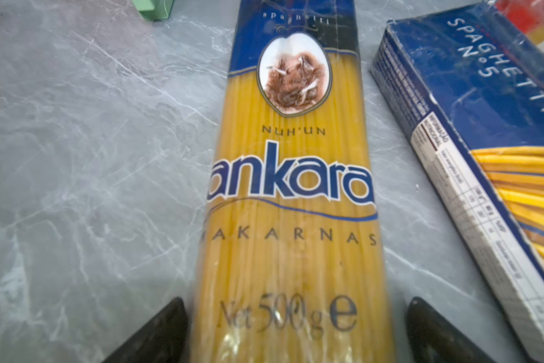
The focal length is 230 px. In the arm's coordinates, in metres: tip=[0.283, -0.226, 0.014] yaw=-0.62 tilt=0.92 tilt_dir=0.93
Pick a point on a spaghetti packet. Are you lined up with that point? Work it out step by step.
Spaghetti packet: pixel (293, 323)
Where the gripper would land if lowered straight down: (296, 313)
Error right in the picture ≈ -0.002 m
Error up in the picture ≈ -0.001 m
Picture right, in the arm's axes = (cos(yaw), sin(yaw)) = (cos(-0.62), sin(-0.62)) = (0.814, -0.581)
Picture up, in the arm's axes = (-sin(yaw), cos(yaw)) = (0.581, 0.814)
Move = error right × picture right + error up × picture up = -0.002 × (0.814, -0.581) + (-0.001) × (0.581, 0.814) = (-0.002, 0.000) m
Target = tip + move = (0.283, -0.226) + (-0.002, 0.000) = (0.281, -0.226) m
Distance to move = √((-0.002)² + 0.000²) = 0.002 m
Lined up (within 0.02 m)? 0.002 < 0.02, so yes
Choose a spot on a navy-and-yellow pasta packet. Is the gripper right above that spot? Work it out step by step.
Navy-and-yellow pasta packet: pixel (523, 152)
Where the gripper would land if lowered straight down: (296, 313)
Error right in the picture ≈ 0.087 m
Error up in the picture ≈ 0.051 m
Picture right, in the arm's axes = (cos(yaw), sin(yaw)) = (cos(-0.62), sin(-0.62)) = (0.814, -0.581)
Picture up, in the arm's axes = (-sin(yaw), cos(yaw)) = (0.581, 0.814)
Move = error right × picture right + error up × picture up = 0.087 × (0.814, -0.581) + 0.051 × (0.581, 0.814) = (0.100, -0.009) m
Target = tip + move = (0.283, -0.226) + (0.100, -0.009) = (0.383, -0.235) m
Distance to move = √(0.100² + (-0.009)²) = 0.100 m
Lined up (within 0.02 m)? 0.100 ≥ 0.02, so no
